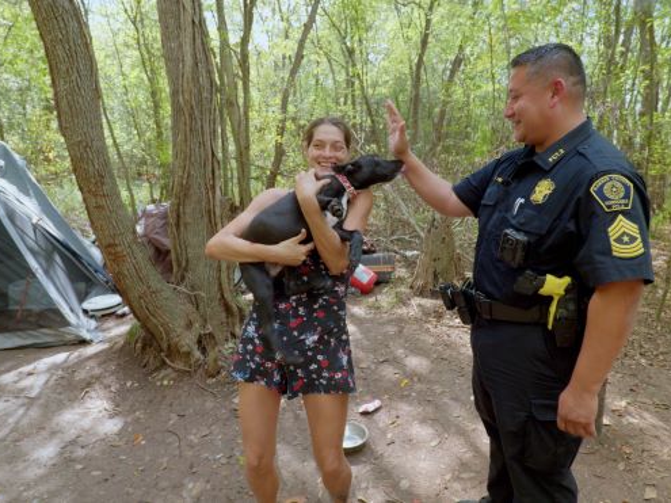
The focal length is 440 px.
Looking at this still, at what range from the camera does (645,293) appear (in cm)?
622

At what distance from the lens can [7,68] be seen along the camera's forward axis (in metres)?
10.7

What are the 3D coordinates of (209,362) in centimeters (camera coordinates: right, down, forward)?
(-106, 94, 378)

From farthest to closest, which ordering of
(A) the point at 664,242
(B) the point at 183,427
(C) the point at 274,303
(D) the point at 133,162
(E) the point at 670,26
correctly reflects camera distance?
(D) the point at 133,162 → (A) the point at 664,242 → (E) the point at 670,26 → (B) the point at 183,427 → (C) the point at 274,303

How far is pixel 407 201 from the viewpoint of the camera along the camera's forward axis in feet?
23.5

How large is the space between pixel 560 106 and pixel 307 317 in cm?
123

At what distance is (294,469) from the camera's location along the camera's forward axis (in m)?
2.78

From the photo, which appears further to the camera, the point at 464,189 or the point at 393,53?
the point at 393,53

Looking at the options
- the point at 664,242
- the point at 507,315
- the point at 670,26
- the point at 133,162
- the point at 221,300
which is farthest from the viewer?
the point at 133,162

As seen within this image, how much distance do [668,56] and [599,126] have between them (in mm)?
1544

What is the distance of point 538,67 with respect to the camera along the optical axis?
143cm

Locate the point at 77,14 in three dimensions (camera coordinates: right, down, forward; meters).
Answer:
(-1.69, -1.57, 3.00)

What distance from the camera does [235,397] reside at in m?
3.55

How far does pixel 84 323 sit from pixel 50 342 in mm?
346

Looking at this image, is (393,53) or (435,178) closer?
(435,178)

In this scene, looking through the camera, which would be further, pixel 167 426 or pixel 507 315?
pixel 167 426

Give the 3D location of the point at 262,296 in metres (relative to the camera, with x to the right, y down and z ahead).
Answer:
(-0.29, 0.18, 1.80)

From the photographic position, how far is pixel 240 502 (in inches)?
101

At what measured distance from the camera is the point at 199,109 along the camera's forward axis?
3551 millimetres

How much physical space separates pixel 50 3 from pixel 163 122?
5.98 metres

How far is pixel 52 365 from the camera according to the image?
433 centimetres

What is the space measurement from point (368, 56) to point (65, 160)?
8107mm

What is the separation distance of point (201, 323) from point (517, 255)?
3079 mm
